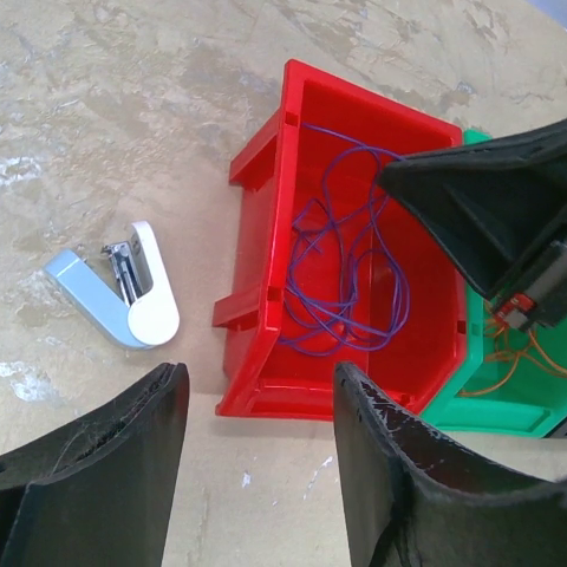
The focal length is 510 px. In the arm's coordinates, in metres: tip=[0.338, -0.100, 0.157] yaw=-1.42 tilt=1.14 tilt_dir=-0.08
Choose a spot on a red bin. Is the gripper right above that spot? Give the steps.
Red bin: pixel (415, 380)
Where the gripper would land: (149, 395)
Error right in the picture ≈ 0.144 m
Error up in the picture ≈ 0.010 m
Picture right, in the arm's axes = (cos(yaw), sin(yaw)) = (cos(-1.42), sin(-1.42)) = (0.150, -0.989)
Picture up, in the arm's axes = (-sin(yaw), cos(yaw)) = (0.989, 0.150)
Move = error right × picture right + error up × picture up = 0.144 × (0.150, -0.989) + 0.010 × (0.989, 0.150) = (0.031, -0.141) m
New position = tip + move = (0.338, -0.100) + (0.031, -0.141) = (0.369, -0.241) m
Length of the move = √(0.031² + (-0.141)²) = 0.144 m
Lined up (within 0.02 m)? 0.144 ≥ 0.02, so no
